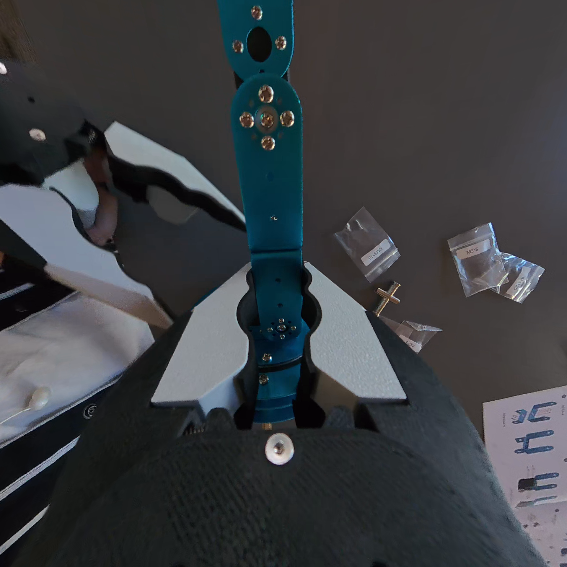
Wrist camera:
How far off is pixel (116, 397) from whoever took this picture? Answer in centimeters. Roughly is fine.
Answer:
Roughly 6 centimeters.
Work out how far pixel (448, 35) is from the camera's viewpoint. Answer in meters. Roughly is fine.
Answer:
Roughly 0.18 meters.
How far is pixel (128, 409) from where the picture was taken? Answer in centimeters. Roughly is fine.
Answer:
Roughly 6 centimeters.
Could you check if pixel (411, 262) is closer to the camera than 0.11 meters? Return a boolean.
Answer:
False
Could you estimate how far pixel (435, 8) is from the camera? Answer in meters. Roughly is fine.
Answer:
Roughly 0.18 meters.
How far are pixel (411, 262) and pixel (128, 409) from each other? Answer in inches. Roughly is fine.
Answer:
Roughly 10 inches.
